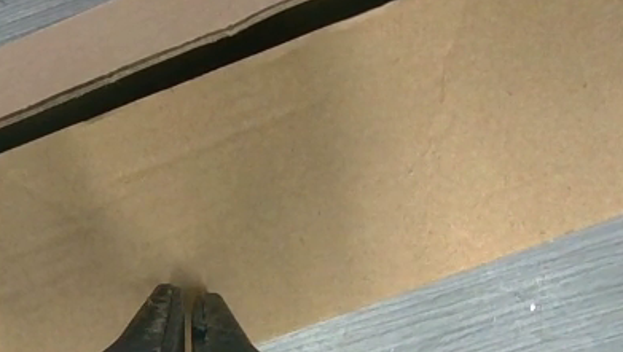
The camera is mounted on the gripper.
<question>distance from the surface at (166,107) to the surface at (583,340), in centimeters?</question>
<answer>Just about 27.6 cm.</answer>
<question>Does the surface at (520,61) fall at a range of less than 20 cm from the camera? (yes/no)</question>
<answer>Yes</answer>
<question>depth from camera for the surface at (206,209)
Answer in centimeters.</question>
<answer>It's roughly 15.0 cm from the lens.</answer>
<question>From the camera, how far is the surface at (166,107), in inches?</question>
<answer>Roughly 5.8 in from the viewpoint.</answer>
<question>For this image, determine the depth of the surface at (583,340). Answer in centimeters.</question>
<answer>About 35.1 cm from the camera.</answer>
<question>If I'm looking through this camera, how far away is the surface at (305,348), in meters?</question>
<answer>Maybe 0.336 m.</answer>
